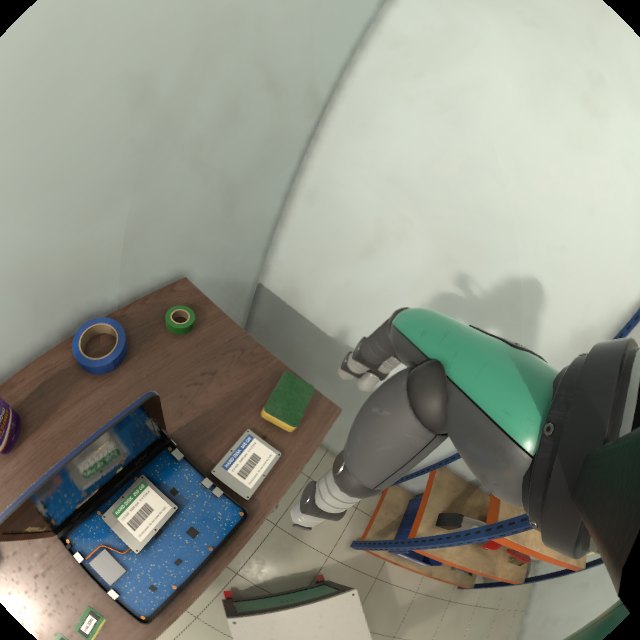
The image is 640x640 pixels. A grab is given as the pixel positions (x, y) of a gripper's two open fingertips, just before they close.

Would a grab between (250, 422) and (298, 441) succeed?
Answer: No

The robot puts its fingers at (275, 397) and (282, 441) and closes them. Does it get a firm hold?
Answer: No

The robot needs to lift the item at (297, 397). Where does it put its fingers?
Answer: [[266, 391], [307, 414]]

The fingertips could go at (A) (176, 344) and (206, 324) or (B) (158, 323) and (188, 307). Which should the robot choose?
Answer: B

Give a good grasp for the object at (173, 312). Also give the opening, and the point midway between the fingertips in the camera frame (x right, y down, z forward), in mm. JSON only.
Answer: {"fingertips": [[160, 321], [199, 322]], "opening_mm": 82, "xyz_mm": [-285, 4, 471]}

